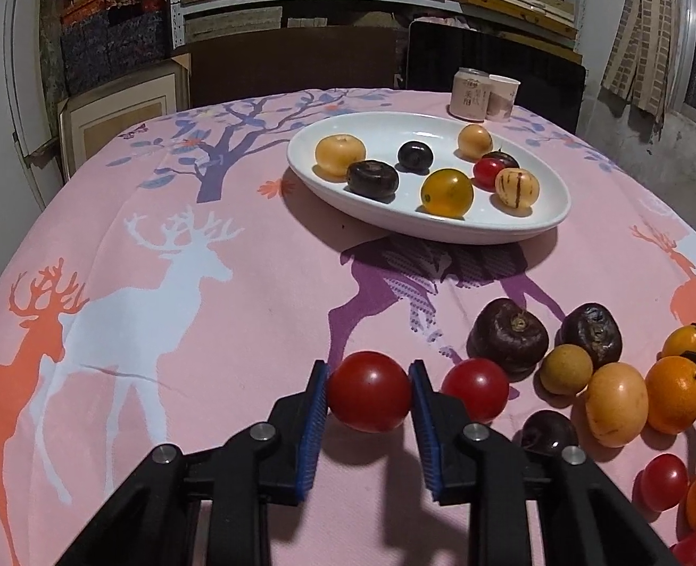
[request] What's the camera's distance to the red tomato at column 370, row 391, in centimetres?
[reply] 10.4 centimetres
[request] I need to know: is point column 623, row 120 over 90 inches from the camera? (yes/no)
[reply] No
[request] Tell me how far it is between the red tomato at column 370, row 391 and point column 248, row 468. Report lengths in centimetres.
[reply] 5.0 centimetres
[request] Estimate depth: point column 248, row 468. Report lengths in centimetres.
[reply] 6.4 centimetres
